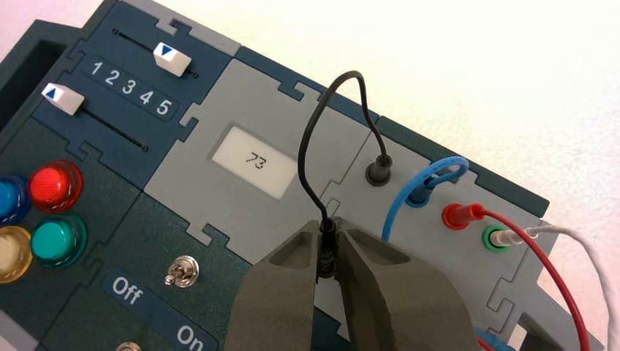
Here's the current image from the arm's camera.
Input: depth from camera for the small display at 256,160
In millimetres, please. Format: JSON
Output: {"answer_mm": 184}
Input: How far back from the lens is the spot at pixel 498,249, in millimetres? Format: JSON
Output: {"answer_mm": 158}
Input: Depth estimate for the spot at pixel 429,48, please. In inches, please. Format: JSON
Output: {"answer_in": 11.0}
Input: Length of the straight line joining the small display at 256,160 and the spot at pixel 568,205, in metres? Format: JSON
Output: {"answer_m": 0.243}
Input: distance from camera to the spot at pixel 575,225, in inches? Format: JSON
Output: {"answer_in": 9.4}
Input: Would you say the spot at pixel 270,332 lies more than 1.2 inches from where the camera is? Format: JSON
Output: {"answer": true}
